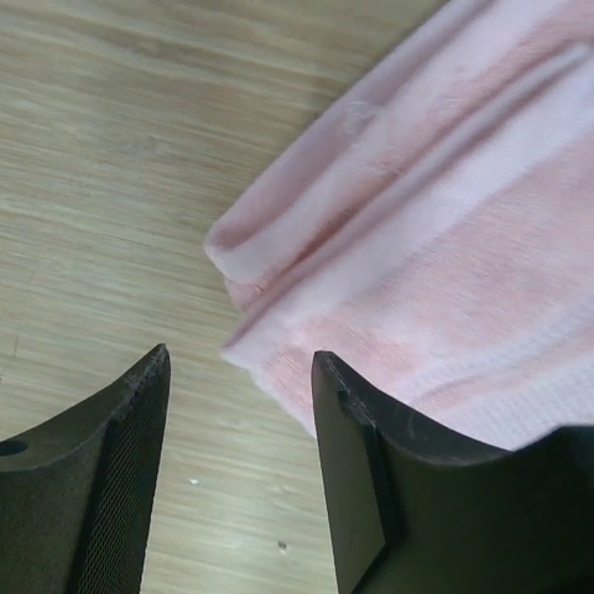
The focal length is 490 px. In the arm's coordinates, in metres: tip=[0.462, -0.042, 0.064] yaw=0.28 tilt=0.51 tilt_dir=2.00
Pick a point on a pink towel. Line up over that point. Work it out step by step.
Pink towel: pixel (448, 235)
Going straight down, the gripper lands at: (256, 298)
Gap right in the image ≈ 0.072 m
Gap up in the image ≈ 0.028 m
Image right, in the arm's axes = (cos(yaw), sin(yaw)) = (cos(0.28), sin(0.28)) = (0.961, 0.276)
Image up, in the arm's axes = (-sin(yaw), cos(yaw)) = (-0.276, 0.961)
Move = gap right · image right + gap up · image up = 0.072 · (0.961, 0.276) + 0.028 · (-0.276, 0.961) = (0.061, 0.047) m
Target = tip + move = (0.462, -0.042) + (0.061, 0.047) = (0.523, 0.005) m
Distance to move = √(0.061² + 0.047²) = 0.077 m
Lined up already (within 0.02 m)? 0.077 ≥ 0.02, so no
